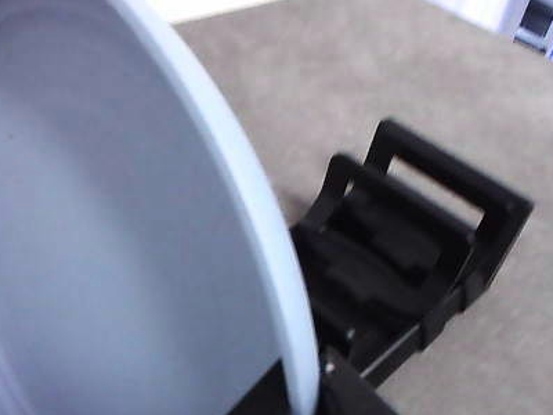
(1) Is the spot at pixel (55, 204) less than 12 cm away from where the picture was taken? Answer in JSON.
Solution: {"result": false}
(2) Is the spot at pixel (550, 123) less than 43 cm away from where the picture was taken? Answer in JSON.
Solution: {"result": false}
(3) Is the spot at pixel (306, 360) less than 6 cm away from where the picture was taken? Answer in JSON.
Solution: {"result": false}
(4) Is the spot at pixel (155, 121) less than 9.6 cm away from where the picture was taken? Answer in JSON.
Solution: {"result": false}
